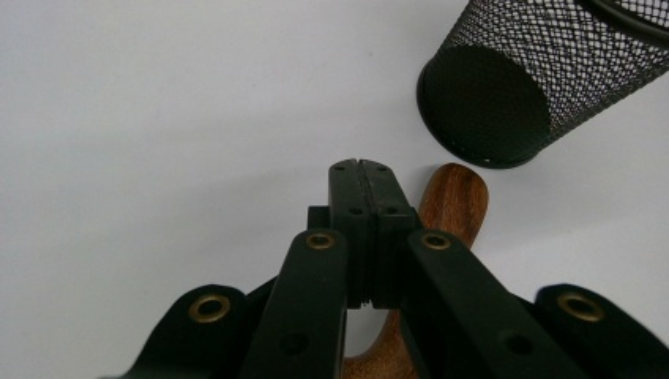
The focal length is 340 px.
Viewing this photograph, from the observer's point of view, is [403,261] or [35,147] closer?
[403,261]

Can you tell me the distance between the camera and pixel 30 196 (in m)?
0.144

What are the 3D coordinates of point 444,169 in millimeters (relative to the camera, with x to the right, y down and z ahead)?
(54, -10, 168)

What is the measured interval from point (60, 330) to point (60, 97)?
0.106 metres

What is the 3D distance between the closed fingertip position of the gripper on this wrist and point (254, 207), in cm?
6.8

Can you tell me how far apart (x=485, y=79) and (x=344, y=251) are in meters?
0.120

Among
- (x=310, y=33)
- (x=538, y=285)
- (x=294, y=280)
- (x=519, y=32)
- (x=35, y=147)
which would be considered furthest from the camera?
(x=310, y=33)

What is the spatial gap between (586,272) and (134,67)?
259mm

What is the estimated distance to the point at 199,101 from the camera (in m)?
0.174

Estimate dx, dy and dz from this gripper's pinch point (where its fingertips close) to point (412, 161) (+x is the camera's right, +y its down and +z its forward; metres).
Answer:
(0.032, -0.017, 0.073)

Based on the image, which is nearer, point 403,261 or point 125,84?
point 403,261

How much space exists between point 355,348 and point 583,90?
0.137 metres

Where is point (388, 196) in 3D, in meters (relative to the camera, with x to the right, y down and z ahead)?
(0.013, 0.002, 0.083)

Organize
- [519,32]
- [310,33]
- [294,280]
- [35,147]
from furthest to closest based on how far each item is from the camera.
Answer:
[310,33] → [35,147] → [519,32] → [294,280]

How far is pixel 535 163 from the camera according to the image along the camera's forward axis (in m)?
0.199

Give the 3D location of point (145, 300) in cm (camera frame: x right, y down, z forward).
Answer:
(-7.7, 4.5, 13.9)

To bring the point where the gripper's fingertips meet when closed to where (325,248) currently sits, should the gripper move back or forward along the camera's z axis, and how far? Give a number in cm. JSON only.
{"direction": "back", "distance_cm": 4.1}

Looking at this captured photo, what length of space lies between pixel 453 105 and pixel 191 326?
0.159m

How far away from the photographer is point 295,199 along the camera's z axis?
6.50 inches

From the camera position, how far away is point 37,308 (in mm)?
131

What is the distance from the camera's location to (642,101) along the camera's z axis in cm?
23.3

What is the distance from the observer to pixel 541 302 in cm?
5.9

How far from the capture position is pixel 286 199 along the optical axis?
164 mm

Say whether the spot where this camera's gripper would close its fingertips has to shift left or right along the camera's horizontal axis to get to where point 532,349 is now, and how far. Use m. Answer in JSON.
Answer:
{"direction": "right", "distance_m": 0.017}

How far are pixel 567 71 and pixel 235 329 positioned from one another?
0.458ft

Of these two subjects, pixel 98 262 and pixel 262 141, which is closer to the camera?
pixel 98 262

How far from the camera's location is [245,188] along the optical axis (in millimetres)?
163
